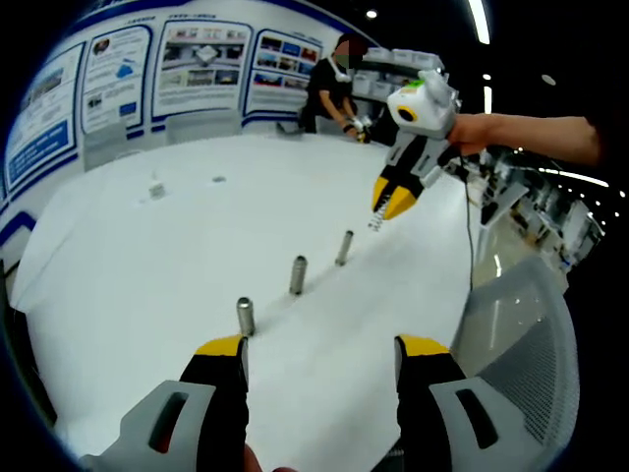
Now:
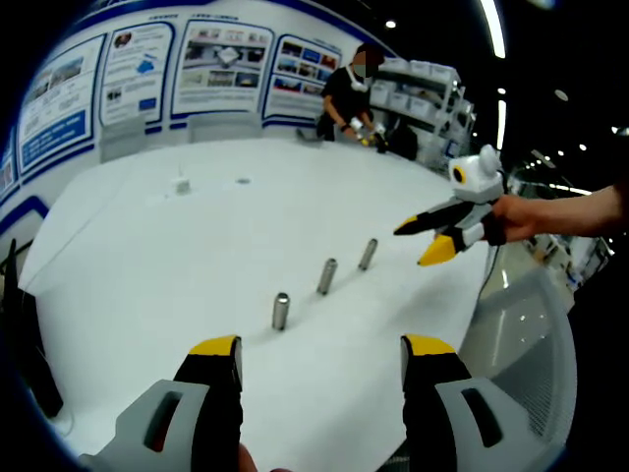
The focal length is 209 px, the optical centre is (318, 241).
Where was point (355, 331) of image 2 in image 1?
[332, 332]
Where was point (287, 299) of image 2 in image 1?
[248, 303]
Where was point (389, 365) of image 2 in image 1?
[371, 367]
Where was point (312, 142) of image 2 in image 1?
[292, 135]
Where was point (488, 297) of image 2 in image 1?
[482, 286]
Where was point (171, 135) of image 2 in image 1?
[153, 138]
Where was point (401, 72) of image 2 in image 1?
[383, 61]
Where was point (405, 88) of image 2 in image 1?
[388, 77]
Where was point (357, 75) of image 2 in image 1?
[340, 65]
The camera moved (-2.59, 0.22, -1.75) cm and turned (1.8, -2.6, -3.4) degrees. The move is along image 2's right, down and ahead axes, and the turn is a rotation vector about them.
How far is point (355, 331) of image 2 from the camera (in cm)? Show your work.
Same point in image 1: (332, 332)
Lens distortion: too large to triangulate
Depth ~ 24.0 cm
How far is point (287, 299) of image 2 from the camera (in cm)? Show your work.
Same point in image 1: (248, 303)
Lens distortion: small
Without the rotation = (248, 303) rotated by (-1.8, 2.6, 3.4) degrees = (254, 305)
Parallax in x = 254 - 287 = -33 px
Pixels from centre = 254 - 318 = -64 px
Depth = (focal length * move right - pixels from centre * move ahead) / parallax = (209 * (-2.59) - (-64) * (-1.75)) / (-33) = (-541.31 - 112) / (-33) = -653.31 / (-33) = 19.8 cm
